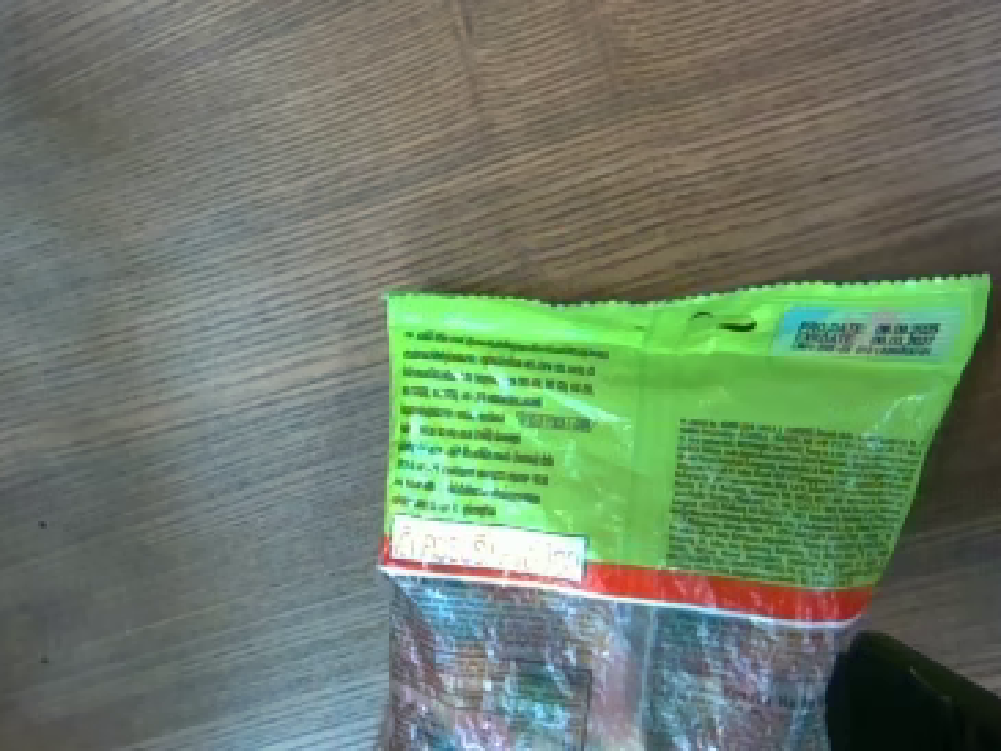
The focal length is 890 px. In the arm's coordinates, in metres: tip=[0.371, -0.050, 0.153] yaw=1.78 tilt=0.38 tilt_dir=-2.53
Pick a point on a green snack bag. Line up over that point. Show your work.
Green snack bag: at (659, 453)
Going straight down, the gripper lands at: (471, 449)
Error right in the image ≈ 0.046 m
Error up in the image ≈ 0.000 m
Image right, in the arm's axes = (cos(yaw), sin(yaw)) = (cos(1.78), sin(1.78)) = (-0.208, 0.978)
Image up, in the arm's axes = (-sin(yaw), cos(yaw)) = (-0.978, -0.208)
Move = error right · image right + error up · image up = 0.046 · (-0.208, 0.978) + 0.000 · (-0.978, -0.208) = (-0.010, 0.045) m
New position = tip + move = (0.371, -0.050) + (-0.010, 0.045) = (0.361, -0.005) m
Length of the move = √((-0.010)² + 0.045²) = 0.046 m
Lined up before the move (within 0.02 m)? 0.046 ≥ 0.02, so no
